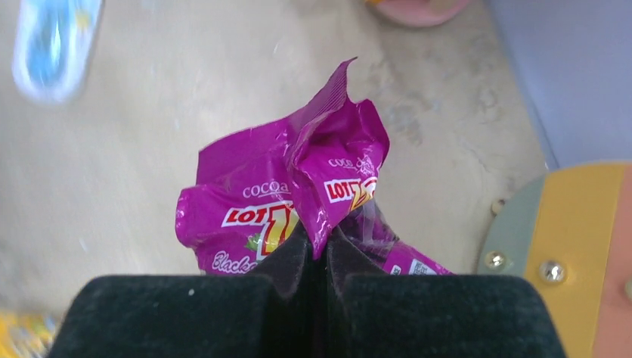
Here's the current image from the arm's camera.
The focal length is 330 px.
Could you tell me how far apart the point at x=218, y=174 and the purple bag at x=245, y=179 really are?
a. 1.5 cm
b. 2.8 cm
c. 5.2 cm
b. 2.8 cm
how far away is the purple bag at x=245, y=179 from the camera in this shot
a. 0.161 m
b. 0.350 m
a. 0.161 m
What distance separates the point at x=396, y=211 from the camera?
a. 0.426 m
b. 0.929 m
a. 0.426 m
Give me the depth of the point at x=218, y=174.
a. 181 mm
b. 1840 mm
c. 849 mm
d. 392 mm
a. 181 mm
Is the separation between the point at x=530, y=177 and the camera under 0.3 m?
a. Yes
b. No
b. No
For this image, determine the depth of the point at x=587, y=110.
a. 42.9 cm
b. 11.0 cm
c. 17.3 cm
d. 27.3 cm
a. 42.9 cm
